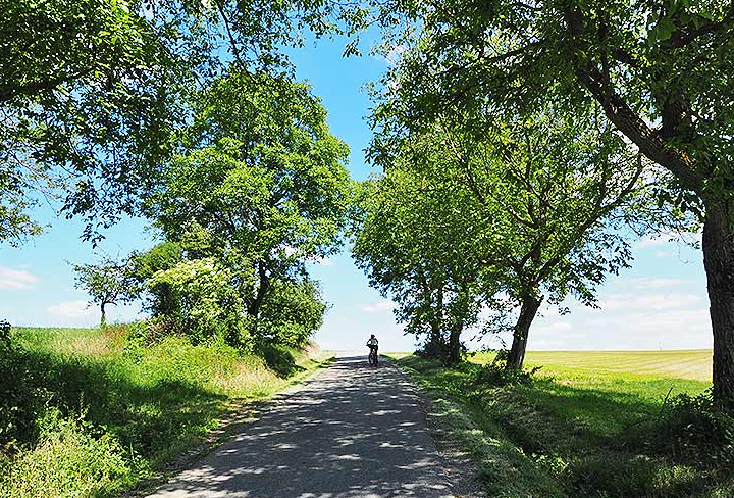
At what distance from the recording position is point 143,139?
8.95 meters

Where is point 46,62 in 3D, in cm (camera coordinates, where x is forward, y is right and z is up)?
(675, -434, 250)

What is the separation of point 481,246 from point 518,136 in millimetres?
3855

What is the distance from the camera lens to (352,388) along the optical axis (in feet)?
54.7

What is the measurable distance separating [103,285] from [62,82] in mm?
31029

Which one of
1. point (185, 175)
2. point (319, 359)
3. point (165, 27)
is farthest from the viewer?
point (319, 359)

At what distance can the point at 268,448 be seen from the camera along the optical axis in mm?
7926

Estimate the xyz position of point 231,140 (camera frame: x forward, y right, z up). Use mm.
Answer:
(20415, -5733, 4595)

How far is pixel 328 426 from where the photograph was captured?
965 centimetres

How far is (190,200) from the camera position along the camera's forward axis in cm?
2009

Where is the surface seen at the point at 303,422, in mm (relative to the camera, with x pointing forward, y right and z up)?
(10062, -1409, -3917)

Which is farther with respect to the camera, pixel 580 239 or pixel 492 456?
pixel 580 239

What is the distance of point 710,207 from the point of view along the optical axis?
6446mm

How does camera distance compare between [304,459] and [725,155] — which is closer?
[725,155]

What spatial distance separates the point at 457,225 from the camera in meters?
15.9

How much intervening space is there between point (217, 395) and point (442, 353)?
55.3 ft

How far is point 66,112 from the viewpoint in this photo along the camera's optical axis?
8.74 meters

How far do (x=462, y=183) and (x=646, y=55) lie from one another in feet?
33.0

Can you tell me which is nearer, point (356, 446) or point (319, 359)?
point (356, 446)

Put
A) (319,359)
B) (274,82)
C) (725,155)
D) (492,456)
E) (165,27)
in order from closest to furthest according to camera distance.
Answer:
(725,155), (492,456), (165,27), (274,82), (319,359)

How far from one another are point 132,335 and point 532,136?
15.0 metres

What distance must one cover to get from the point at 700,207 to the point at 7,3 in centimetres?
925

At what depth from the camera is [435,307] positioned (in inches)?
847
